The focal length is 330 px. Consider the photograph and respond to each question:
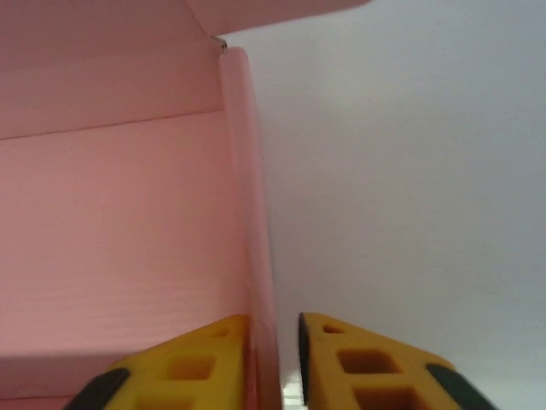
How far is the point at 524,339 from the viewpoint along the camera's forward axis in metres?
0.11

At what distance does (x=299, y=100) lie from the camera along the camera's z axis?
0.12 meters

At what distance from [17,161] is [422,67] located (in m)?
0.15

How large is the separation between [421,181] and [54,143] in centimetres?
12.9

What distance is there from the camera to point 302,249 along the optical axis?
0.373 feet

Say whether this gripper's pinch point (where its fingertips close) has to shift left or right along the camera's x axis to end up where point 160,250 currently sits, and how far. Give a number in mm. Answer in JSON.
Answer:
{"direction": "left", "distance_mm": 40}

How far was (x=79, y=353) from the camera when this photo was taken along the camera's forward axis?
116mm

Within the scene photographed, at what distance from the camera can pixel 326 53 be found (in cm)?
11.6

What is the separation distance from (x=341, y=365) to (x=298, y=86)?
0.09 metres

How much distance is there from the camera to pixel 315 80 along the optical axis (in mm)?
116

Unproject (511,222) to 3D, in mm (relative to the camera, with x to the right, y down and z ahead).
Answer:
(78, 6, 109)

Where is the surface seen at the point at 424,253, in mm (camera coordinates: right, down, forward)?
(50, 16, 110)

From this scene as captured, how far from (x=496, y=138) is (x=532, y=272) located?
0.148 feet

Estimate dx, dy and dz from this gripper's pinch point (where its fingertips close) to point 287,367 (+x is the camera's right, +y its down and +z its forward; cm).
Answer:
(0.3, 2.0, 1.9)

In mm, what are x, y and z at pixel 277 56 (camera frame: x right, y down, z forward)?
(1, -52, 117)

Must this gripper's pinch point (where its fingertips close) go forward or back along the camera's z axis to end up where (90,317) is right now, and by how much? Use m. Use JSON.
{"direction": "forward", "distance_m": 0.021}

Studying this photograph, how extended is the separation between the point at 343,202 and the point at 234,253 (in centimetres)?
4.1

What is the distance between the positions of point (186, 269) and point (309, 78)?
0.08 m

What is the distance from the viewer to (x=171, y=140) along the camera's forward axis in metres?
0.12

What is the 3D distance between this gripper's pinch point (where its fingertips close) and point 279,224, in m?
0.04

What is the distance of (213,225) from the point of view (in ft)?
0.38

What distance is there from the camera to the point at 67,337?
11.6 cm
